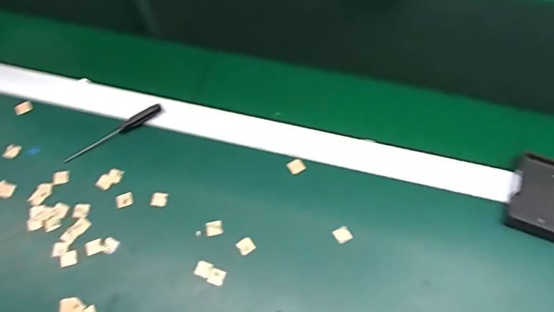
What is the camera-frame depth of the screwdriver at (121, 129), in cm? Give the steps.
Edges: (63, 162), (162, 106)
Actual size across the view ≈ 14.4 cm
Size in pixels = √((162 − 63)² + (162 − 106)²) = 114 px
Focal length ≈ 420 px
Depth = focal length × actual size / size in pixels = 420 × 14.4 / 114 = 53.1 cm
